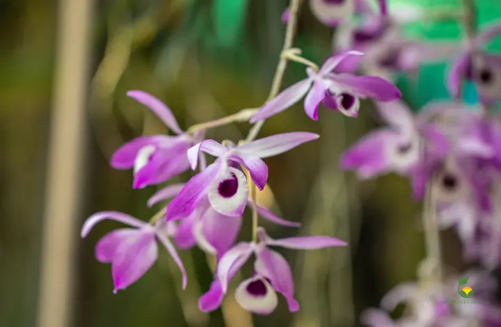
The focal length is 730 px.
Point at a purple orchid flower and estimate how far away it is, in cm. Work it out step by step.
Pixel: (330, 91)
Opposite edges: (252, 116), (394, 85)
Span in the image = √((394 - 252)² + (116 - 85)²) = 145 px
Actual span ≈ 4.6 cm
Depth = focal length · actual span / span in the image = 730 · 4.6 / 145 = 23.2 cm
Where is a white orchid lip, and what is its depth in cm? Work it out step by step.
Pixel: (229, 192)
Opposite edges: (225, 214), (233, 168)
Span in the image = √((233 - 225)² + (214 - 168)²) = 47 px
Actual span ≈ 1.4 cm
Depth = focal length · actual span / span in the image = 730 · 1.4 / 47 = 21.7 cm
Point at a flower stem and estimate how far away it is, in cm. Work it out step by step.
Pixel: (431, 234)
Opposite edges: (431, 178), (434, 281)
Span in the image = √((434 - 431)² + (281 - 178)²) = 103 px
Actual span ≈ 4.7 cm
Depth = focal length · actual span / span in the image = 730 · 4.7 / 103 = 33.3 cm
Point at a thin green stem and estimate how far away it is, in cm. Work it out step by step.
Pixel: (225, 120)
Opposite edges: (188, 131), (258, 109)
Span in the image = √((258 - 188)² + (131 - 109)²) = 73 px
Actual span ≈ 2.5 cm
Depth = focal length · actual span / span in the image = 730 · 2.5 / 73 = 25.0 cm
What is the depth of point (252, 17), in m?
0.402
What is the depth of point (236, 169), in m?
0.220
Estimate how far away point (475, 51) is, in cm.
30.2
